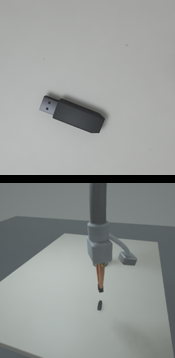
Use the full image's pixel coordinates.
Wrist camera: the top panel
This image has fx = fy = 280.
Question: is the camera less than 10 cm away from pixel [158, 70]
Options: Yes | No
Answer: No

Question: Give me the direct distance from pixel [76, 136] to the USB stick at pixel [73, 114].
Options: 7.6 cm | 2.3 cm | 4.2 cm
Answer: 2.3 cm

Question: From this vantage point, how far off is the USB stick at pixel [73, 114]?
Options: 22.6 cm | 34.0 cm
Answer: 22.6 cm

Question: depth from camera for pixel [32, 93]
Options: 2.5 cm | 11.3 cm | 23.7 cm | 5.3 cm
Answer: 23.7 cm

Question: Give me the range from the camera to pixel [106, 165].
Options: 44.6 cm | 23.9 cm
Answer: 23.9 cm

